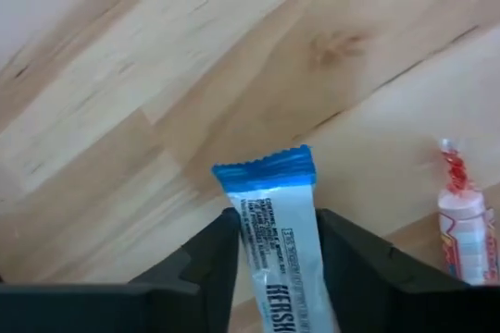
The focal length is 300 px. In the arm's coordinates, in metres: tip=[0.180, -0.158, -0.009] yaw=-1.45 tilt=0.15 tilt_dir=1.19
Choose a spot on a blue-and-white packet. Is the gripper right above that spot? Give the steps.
Blue-and-white packet: pixel (278, 235)
Where the gripper would land: (278, 221)
Error right in the image ≈ 0.001 m
Error up in the image ≈ 0.002 m
Image right, in the arm's axes = (cos(yaw), sin(yaw)) = (cos(-1.45), sin(-1.45)) = (0.121, -0.993)
Image up, in the arm's axes = (-sin(yaw), cos(yaw)) = (0.993, 0.121)
Move = error right · image right + error up · image up = 0.001 · (0.121, -0.993) + 0.002 · (0.993, 0.121) = (0.002, -0.001) m
Target = tip + move = (0.180, -0.158) + (0.002, -0.001) = (0.182, -0.159) m
Distance to move = √(0.002² + (-0.001)²) = 0.002 m
Lined up (within 0.02 m)? 0.002 < 0.02, so yes
